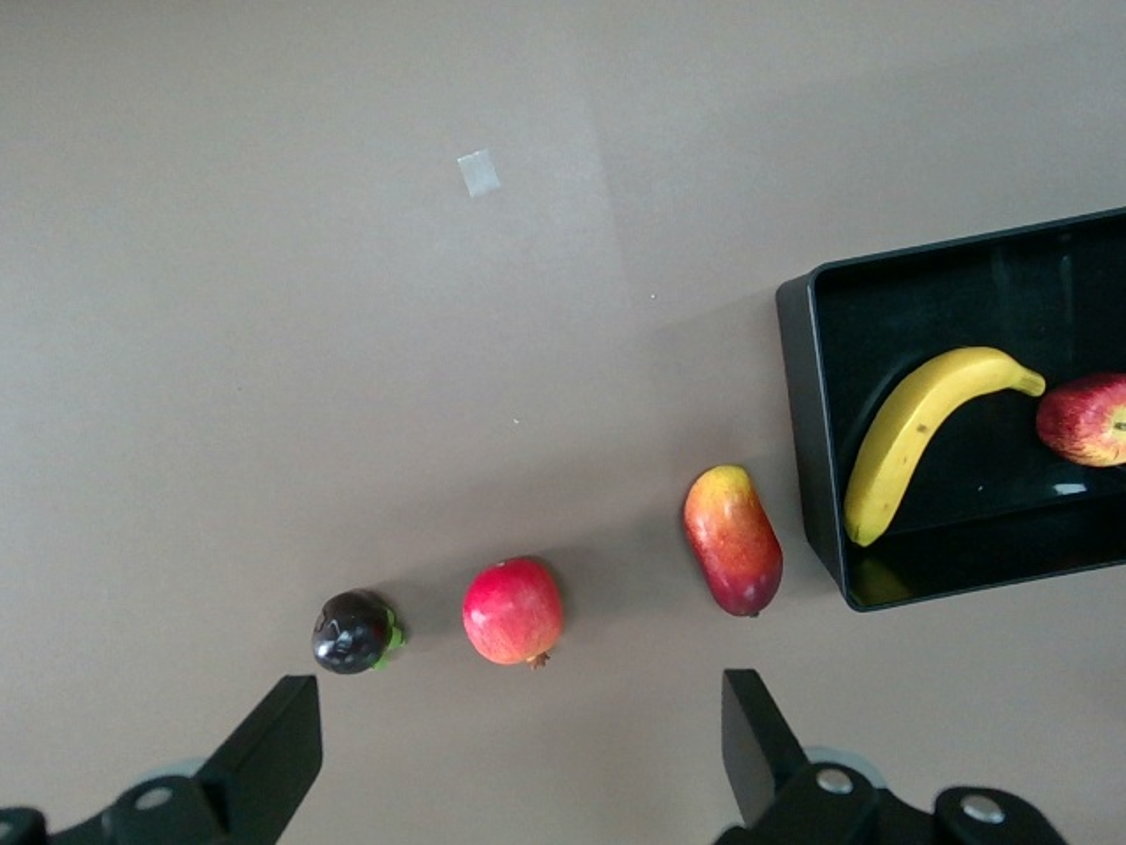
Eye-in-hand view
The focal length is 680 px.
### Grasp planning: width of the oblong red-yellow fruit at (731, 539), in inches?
Somewhere near 2.5 in.

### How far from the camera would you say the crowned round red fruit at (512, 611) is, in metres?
Somewhere near 0.504 m.

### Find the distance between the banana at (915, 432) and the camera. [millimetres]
The depth is 512 mm.

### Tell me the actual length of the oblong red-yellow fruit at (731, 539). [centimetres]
Around 11.2 cm, longest side.

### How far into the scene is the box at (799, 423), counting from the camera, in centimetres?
The box at (799, 423) sits about 52.4 cm away.

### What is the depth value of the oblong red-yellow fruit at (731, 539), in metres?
Estimated at 0.512 m.

